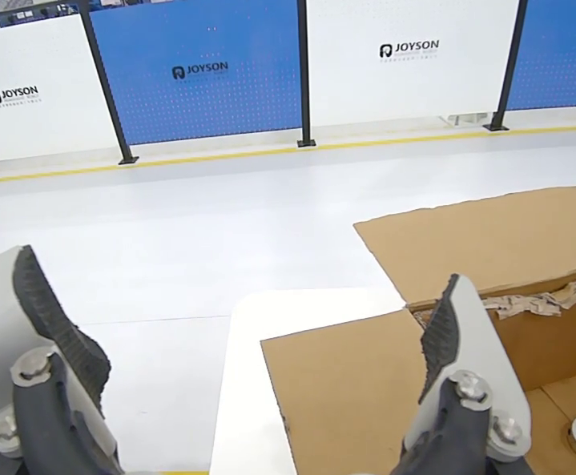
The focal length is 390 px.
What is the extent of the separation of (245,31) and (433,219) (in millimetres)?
2614

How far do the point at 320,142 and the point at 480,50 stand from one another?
1224mm

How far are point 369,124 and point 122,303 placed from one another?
2.290 metres

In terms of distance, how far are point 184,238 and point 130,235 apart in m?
0.317

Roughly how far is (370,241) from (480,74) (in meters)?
3.005

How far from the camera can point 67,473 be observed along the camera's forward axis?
0.266 feet

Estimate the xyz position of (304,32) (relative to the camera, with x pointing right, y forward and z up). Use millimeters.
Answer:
(106, 2626, 1366)

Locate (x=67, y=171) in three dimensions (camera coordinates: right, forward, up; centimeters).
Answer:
(-177.7, 295.1, 54.4)

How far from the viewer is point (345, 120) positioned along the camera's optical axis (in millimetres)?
2958

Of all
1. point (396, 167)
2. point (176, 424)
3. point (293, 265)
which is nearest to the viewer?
point (176, 424)

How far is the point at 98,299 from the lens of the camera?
1616mm

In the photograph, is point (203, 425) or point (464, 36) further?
point (464, 36)

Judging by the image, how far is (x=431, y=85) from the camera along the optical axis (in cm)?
286.0

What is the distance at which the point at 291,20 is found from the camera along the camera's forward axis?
2580 millimetres

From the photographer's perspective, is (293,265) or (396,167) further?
(396,167)

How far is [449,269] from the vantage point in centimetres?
34.2

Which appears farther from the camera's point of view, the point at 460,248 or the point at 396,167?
the point at 396,167

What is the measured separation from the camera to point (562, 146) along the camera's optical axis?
110.36 inches

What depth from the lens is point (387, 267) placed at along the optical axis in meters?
0.344

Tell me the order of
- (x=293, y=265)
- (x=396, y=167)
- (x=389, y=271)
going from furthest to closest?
1. (x=396, y=167)
2. (x=293, y=265)
3. (x=389, y=271)

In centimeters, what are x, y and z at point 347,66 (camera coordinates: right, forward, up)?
(40.8, 275.5, 118.6)

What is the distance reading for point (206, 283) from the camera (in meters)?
1.681

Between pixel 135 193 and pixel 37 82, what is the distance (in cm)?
117.7
